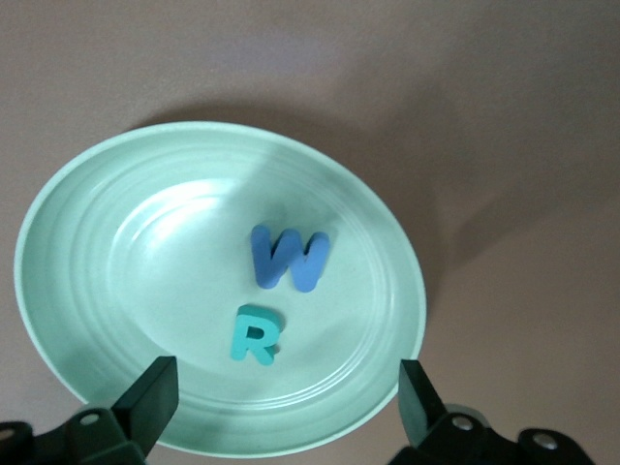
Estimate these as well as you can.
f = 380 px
- what correction lines the end effector up with the blue letter seen at (306,265)? horizontal and vertical
Give it in cm. Round it. Return JSON. Positive means right and down.
- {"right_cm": 1, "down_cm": -5}
- Tell me how much farther the gripper must advance to line up with the mint green plate seen at (134,271). Give it in cm. Round it. Return JSON.
- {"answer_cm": 4}
- Tell me whether the hand should shift up or down, as the wrist camera sees it, to point at the mint green plate seen at (134,271). Return JSON.
- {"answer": "up"}
- Do I correct left or right to get aligned with the mint green plate seen at (134,271)? Return JSON.
- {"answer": "left"}
- How far forward along the gripper's axis does the blue letter seen at (306,265) sit relative to the gripper's fingertips? Give it in cm. Round it. Return JSON.
- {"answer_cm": 3}
